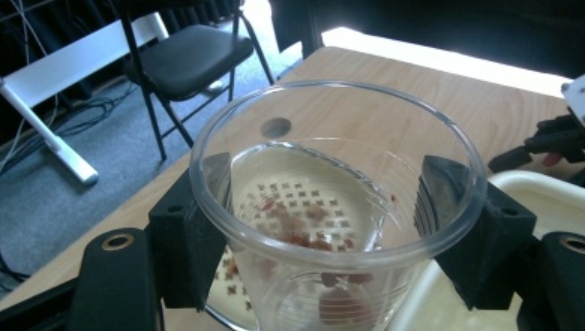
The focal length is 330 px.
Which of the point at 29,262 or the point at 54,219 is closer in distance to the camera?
the point at 29,262

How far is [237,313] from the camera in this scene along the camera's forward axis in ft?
0.714

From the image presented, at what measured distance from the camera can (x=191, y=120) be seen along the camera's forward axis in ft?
5.081

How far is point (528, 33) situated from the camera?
1059 millimetres

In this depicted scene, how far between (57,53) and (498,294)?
185.2cm

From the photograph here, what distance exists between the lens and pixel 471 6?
1.135 m

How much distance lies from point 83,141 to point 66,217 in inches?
19.75

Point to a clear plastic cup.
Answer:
(330, 183)

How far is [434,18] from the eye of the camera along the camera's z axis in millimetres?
1246

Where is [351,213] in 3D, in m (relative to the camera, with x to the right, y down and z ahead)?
(0.026, 0.021, 0.141)

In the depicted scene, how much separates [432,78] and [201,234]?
20.99 inches

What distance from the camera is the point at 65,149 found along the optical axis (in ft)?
4.981

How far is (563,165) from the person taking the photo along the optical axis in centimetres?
37.0

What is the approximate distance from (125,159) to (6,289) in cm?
63.0

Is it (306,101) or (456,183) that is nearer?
(456,183)

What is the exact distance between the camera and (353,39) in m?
1.437

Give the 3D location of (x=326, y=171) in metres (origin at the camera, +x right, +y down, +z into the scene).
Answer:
(0.014, 0.003, 0.137)

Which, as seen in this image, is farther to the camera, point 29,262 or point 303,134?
point 29,262
